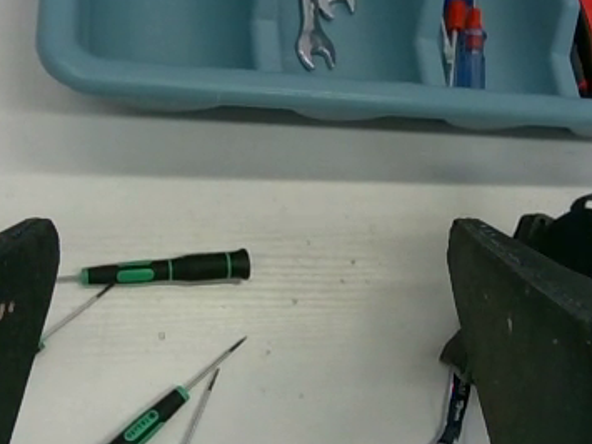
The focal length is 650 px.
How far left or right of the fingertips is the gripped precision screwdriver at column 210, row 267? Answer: 33 millimetres left
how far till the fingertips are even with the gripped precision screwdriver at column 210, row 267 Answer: Roughly 113 millimetres
